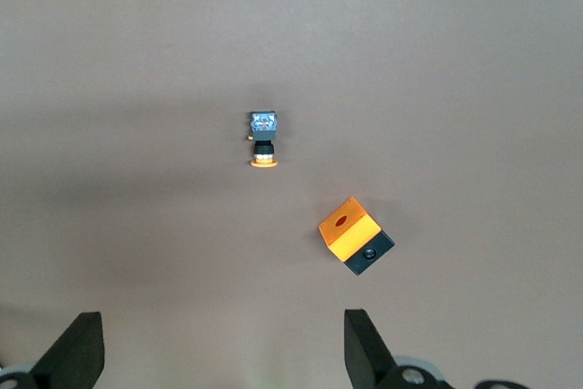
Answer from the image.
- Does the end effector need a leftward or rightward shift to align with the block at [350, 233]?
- right
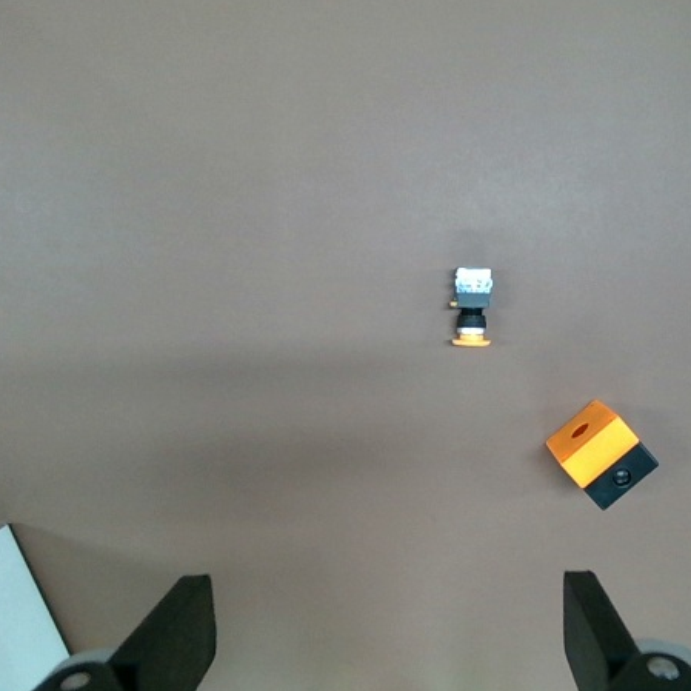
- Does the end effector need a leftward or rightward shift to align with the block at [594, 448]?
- right
